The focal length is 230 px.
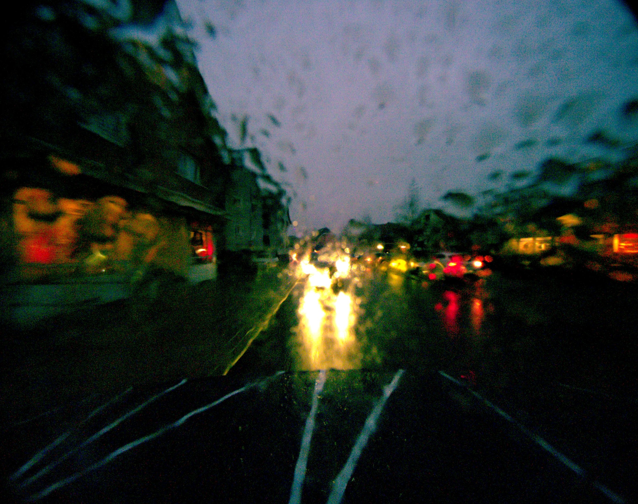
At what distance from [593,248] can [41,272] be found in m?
37.1

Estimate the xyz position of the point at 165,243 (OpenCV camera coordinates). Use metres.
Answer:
(-6.43, -0.36, 9.83)

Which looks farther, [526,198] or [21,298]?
[526,198]

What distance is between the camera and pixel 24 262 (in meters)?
4.92

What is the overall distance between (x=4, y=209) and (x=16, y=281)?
1.44 meters

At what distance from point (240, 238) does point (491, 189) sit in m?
35.2

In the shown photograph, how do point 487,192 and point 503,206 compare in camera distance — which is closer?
point 503,206

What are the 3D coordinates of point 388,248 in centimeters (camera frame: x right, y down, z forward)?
(1127, -54, 3751)

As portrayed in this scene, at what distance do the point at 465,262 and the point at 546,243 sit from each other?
106ft

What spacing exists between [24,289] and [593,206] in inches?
1418

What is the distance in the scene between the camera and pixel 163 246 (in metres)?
9.83

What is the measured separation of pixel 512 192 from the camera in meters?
30.2

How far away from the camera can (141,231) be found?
7505mm

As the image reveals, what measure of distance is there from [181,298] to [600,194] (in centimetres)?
3318

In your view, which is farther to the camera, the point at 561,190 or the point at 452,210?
the point at 452,210

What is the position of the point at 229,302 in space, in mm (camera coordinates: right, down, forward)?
(-2929, 1662, 7602)

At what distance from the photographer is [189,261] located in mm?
10551

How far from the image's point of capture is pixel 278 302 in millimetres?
7838

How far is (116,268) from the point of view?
698 cm

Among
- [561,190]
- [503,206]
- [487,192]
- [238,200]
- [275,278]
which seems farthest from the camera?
[487,192]

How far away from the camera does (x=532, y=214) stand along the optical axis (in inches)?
1091

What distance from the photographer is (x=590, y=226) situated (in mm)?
21145

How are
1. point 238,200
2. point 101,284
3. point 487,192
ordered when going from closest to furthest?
point 101,284
point 238,200
point 487,192
